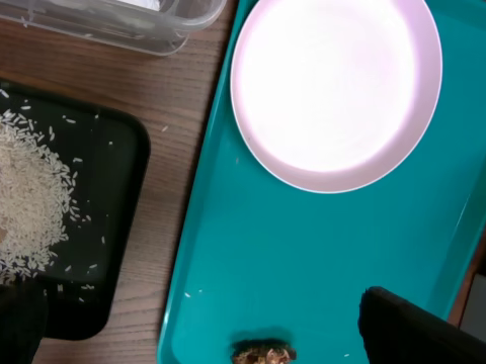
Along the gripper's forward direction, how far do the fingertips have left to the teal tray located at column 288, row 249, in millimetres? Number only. 188
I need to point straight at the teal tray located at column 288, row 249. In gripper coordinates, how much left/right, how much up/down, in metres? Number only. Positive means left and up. [-0.081, -0.126]
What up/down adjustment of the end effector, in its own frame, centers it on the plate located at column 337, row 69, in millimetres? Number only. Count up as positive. 36
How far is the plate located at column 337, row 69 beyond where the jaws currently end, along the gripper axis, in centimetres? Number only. 22.9
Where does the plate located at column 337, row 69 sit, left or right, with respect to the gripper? right
